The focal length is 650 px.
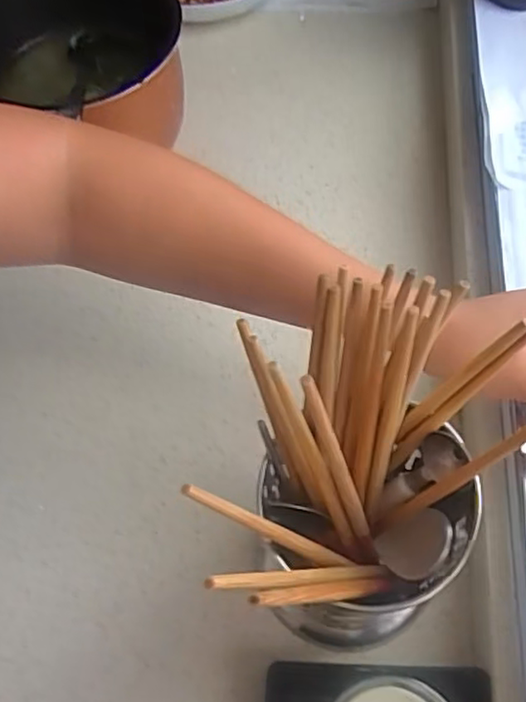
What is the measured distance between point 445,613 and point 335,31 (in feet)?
1.844

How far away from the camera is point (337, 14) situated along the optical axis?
2.205ft

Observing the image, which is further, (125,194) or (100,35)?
(100,35)

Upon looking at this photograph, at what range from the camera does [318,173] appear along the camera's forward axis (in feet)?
1.933

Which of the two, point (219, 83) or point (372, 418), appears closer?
point (372, 418)

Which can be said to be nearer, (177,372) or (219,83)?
(177,372)

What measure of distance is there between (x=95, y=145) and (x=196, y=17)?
36.6cm

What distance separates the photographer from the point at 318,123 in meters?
0.598

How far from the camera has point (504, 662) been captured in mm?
352

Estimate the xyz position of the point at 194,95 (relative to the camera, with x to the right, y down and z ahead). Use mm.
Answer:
(-63, -243, 635)

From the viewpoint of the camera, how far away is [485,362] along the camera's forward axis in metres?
0.256

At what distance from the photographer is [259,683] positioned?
1.322ft

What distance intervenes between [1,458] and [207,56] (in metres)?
0.429

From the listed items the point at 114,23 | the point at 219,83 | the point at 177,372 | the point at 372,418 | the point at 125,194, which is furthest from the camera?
the point at 219,83

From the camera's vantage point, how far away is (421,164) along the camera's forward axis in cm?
58.6

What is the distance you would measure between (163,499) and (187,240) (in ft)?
0.637

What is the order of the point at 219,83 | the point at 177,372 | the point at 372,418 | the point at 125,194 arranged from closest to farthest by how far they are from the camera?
1. the point at 372,418
2. the point at 125,194
3. the point at 177,372
4. the point at 219,83

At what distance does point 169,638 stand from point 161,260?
0.241 meters

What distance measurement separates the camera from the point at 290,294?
35.6cm

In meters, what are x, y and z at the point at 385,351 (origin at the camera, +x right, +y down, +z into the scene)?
(0.051, 0.000, 0.263)

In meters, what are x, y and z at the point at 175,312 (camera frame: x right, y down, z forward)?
(-0.067, -0.030, 0.519)

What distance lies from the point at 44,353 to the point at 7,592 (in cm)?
17.2

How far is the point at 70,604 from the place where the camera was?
0.429m
